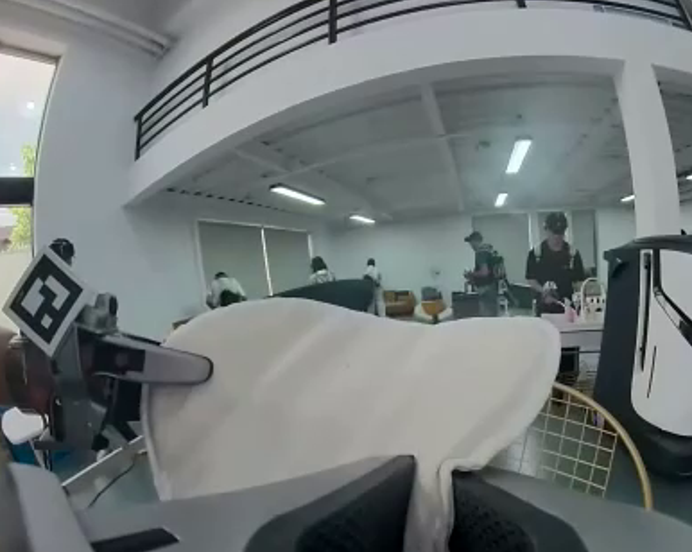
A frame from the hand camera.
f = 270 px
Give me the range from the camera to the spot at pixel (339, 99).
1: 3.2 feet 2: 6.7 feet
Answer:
2: 6.7 feet
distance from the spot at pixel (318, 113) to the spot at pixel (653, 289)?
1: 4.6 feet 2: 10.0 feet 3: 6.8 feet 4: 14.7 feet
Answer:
2: 10.0 feet
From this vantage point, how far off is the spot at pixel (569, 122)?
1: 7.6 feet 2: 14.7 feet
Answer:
1: 7.6 feet
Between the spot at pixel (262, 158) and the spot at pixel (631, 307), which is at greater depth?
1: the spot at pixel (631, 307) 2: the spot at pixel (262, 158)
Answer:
2: the spot at pixel (262, 158)
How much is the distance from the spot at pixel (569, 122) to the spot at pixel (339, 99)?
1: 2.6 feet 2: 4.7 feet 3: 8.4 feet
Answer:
3: 8.4 feet
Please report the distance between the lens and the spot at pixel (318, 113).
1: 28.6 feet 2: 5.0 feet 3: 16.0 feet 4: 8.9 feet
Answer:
4: 8.9 feet
